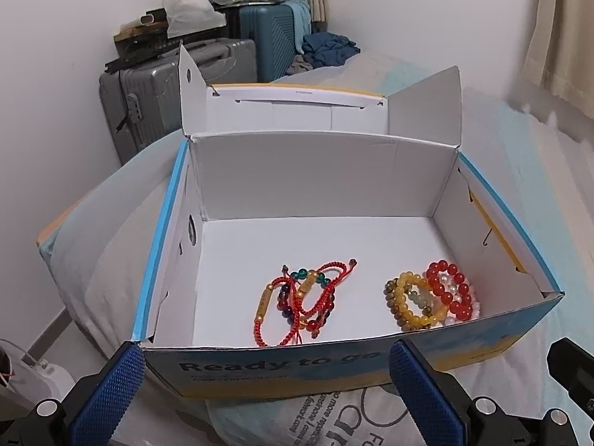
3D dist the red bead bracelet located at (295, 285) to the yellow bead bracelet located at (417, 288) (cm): 14.3
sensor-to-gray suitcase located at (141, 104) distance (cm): 63.2
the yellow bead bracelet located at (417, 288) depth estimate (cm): 31.3
